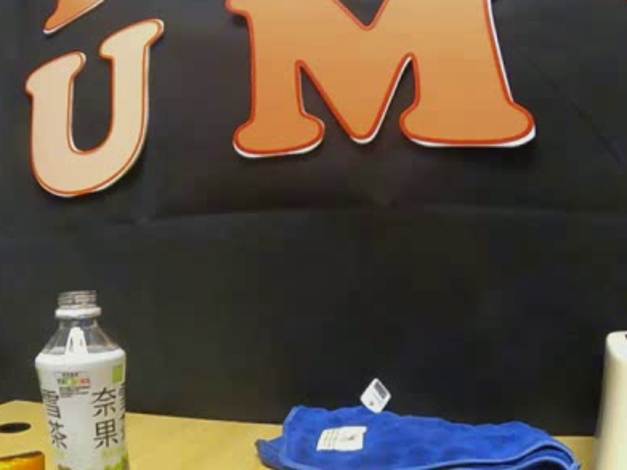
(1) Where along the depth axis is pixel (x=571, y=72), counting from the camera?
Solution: About 52.1cm
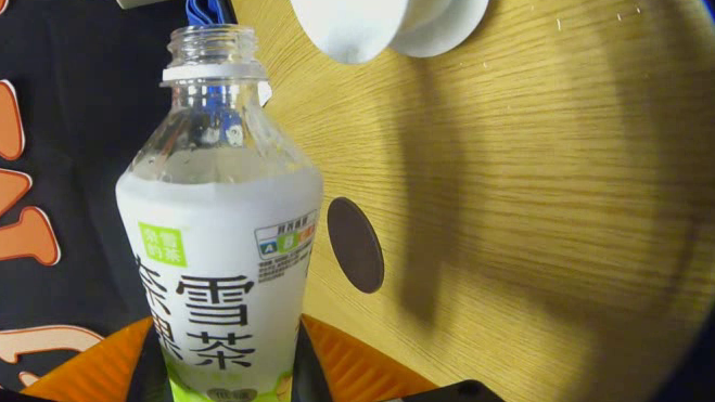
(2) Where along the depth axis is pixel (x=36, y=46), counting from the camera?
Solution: About 32.0cm
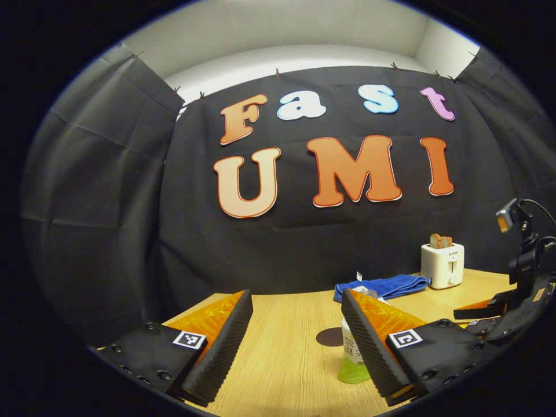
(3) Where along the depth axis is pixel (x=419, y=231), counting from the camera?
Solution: About 56.2cm
